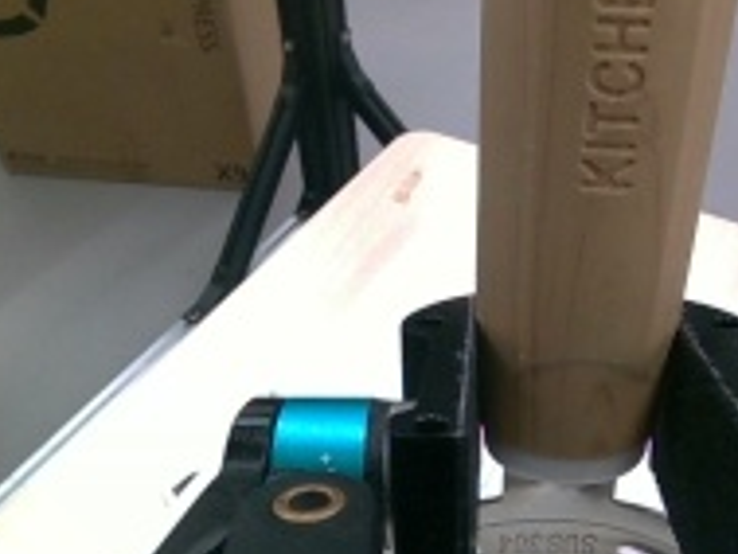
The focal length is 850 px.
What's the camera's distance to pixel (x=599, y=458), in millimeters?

101

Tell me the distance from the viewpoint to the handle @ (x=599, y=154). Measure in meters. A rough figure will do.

0.08

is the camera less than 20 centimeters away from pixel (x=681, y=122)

Yep.

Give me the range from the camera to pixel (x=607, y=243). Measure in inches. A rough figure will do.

3

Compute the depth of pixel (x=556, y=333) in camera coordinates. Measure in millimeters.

93

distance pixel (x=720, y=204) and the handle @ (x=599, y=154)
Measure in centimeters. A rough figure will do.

167

